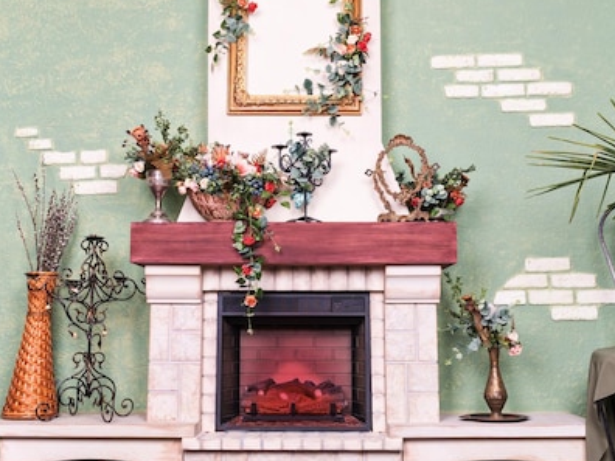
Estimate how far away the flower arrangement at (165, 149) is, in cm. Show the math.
Endpoints: (122, 145), (198, 145)
True size ≈ 31.8 cm
Apparent size = 198 − 122 = 76 px
Focal length ≈ 790 px
Distance = focal length × true size ÷ apparent size = 790 × 31.8 ÷ 76 = 330.6 cm
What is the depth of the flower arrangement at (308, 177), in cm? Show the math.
Endpoints: (299, 131), (319, 220)
True size ≈ 37.0 cm
Apparent size = √((319 − 299)² + (220 − 131)²) = 91 px
Distance = focal length × true size ÷ apparent size = 790 × 37.0 ÷ 91 = 321.2 cm
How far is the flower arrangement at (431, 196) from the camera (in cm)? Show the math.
Endpoints: (396, 171), (474, 171)
True size ≈ 31.5 cm
Apparent size = 474 − 396 = 78 px
Distance = focal length × true size ÷ apparent size = 790 × 31.5 ÷ 78 = 319.0 cm
